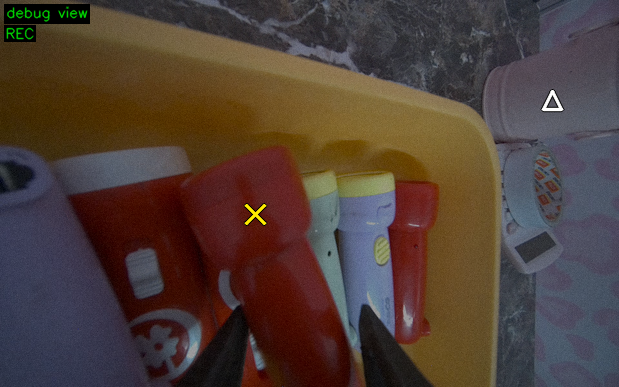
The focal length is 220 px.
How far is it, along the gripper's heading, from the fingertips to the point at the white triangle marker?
16.9 centimetres forward.

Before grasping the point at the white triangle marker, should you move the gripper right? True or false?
true

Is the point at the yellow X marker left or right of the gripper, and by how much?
It's 1.7 centimetres to the left.

